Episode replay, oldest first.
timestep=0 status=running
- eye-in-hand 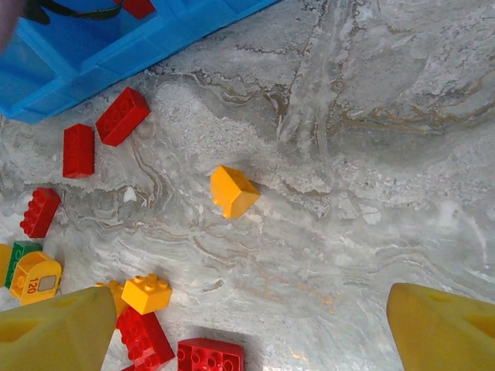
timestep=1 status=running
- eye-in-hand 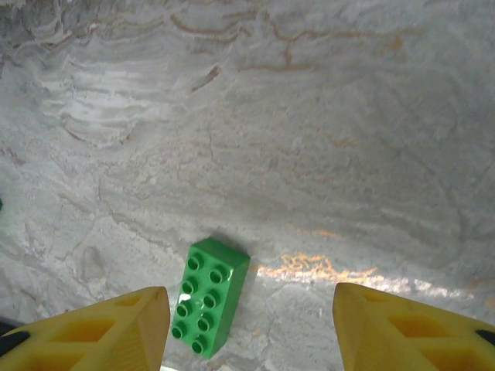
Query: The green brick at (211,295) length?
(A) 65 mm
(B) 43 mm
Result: (A) 65 mm
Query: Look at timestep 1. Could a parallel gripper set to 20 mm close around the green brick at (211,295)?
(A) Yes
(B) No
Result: (B) No
